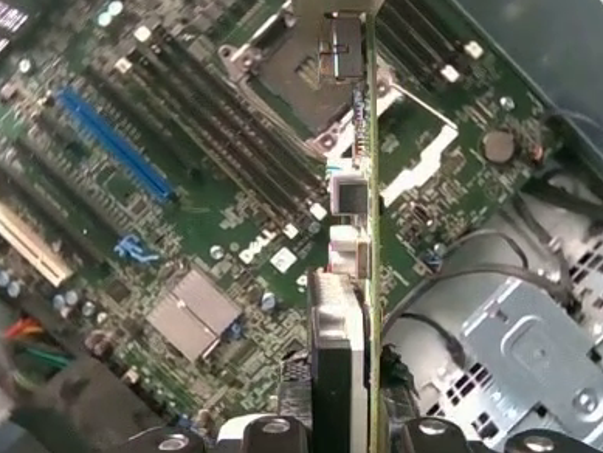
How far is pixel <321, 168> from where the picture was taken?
37.9 centimeters.

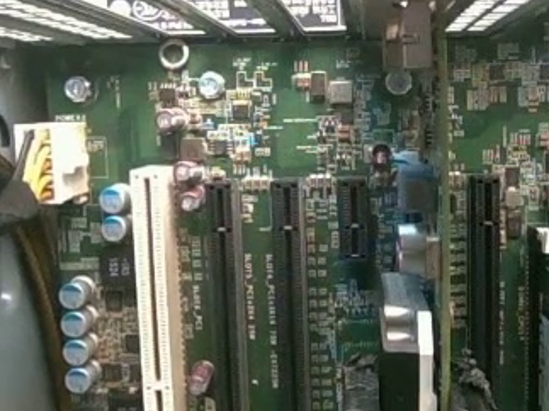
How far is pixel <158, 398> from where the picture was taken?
21.8 centimeters.

